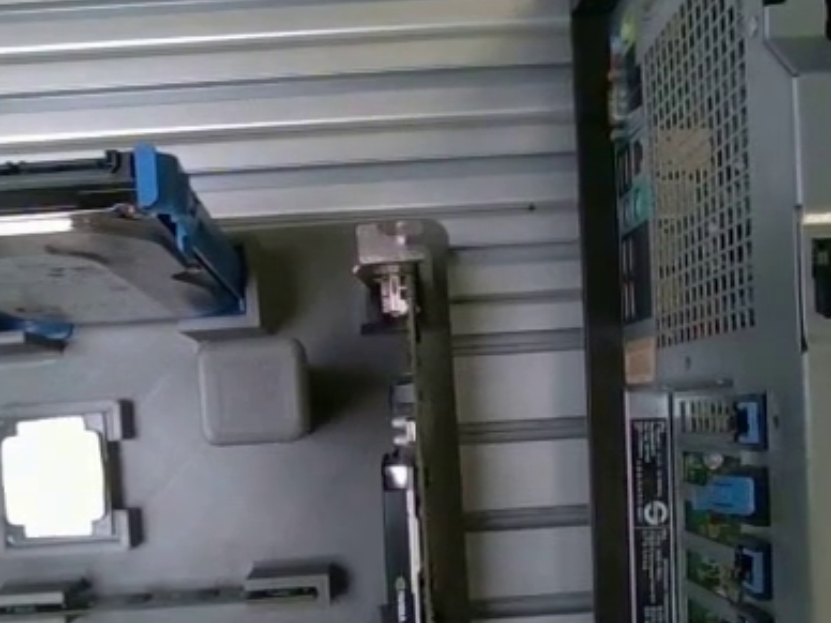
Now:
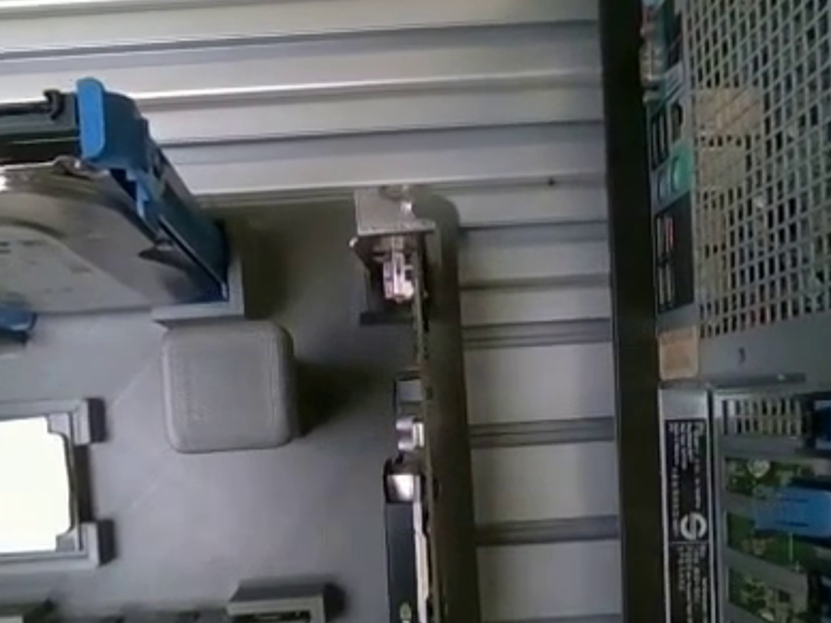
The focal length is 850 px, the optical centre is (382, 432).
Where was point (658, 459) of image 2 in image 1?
[624, 453]
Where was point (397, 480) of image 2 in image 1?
[393, 471]
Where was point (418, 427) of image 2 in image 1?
[411, 425]
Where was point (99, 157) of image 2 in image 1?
[151, 206]
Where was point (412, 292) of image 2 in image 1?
[406, 308]
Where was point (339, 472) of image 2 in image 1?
[341, 464]
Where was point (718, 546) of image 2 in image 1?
[677, 530]
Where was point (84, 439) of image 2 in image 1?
[116, 436]
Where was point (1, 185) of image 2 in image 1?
[67, 226]
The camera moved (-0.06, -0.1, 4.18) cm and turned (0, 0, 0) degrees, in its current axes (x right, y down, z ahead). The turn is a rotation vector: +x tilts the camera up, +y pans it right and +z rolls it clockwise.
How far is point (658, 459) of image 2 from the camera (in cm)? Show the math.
In image 1: (624, 453)
Lens distortion: small
With the camera's turn undone = (624, 453) rotated by (0, 0, 0) degrees = (624, 453)
Parallax in x = 624 − 658 = -34 px
Pixels from centre = 624 − 382 = 242 px
Depth = (focal length × move right − pixels from centre × move ahead) / parallax = (850 × (-0.06) − 242 × 4.18) / (-34) = (-51 − 1011.56) / (-34) = -1062.56 / (-34) = 31.3 cm
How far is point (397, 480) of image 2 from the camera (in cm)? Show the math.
In image 1: (393, 471)
Lens distortion: small
With the camera's turn undone = (393, 471) rotated by (0, 0, 0) degrees = (393, 471)
Parallax in y = 471 − 480 = -9 px, too small to triangulate
Depth ≈ 25.9 cm
